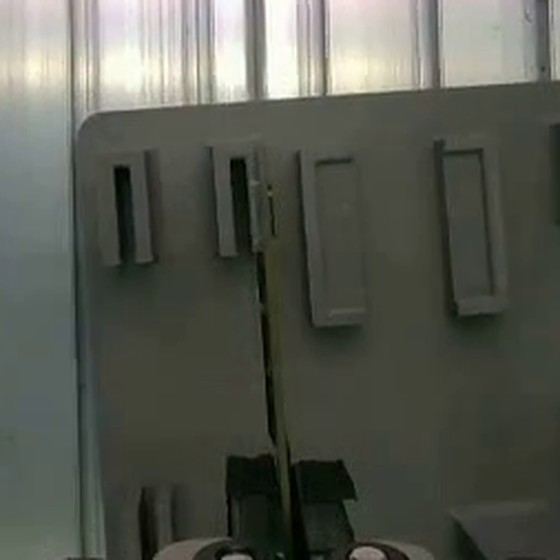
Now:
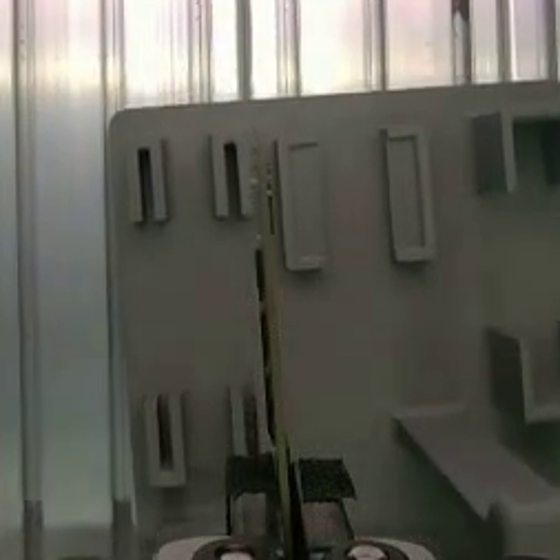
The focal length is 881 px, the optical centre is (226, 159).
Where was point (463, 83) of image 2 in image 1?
[541, 79]
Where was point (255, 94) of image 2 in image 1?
[270, 93]
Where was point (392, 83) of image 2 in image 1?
[448, 79]
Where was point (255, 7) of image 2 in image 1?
out of view
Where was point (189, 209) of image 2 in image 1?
[182, 245]
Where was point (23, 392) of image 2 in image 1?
out of view
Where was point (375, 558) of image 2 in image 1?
on the gripper
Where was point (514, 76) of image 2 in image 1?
out of view
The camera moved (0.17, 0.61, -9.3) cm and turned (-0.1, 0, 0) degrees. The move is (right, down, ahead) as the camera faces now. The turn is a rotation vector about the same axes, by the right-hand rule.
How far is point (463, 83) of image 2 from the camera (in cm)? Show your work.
Match in image 1: (541, 79)
Lens distortion: small
With the camera's turn undone = (541, 79) rotated by (0.1, 0, 0) degrees = (541, 77)
Parallax in x = 541 - 463 = 78 px
Pixels from centre = 541 - 226 = 315 px
Depth = (focal length × move right - pixels from centre × move ahead) / parallax = (881 × 0.17 - 315 × (-9.3)) / 78 = (149.77 - (-2929.5)) / 78 = 3079.27 / 78 = 39.5 cm
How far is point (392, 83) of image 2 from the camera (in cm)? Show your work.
Match in image 1: (448, 79)
Lens distortion: small
With the camera's turn undone = (448, 79) rotated by (0.1, 0, 0) degrees = (448, 77)
Parallax in x = 448 - 392 = 56 px
Pixels from centre = 448 - 226 = 222 px
Depth = (focal length × move right - pixels from centre × move ahead) / parallax = (881 × 0.17 - 222 × (-9.3)) / 56 = (149.77 - (-2064.6)) / 56 = 2214.37 / 56 = 39.5 cm
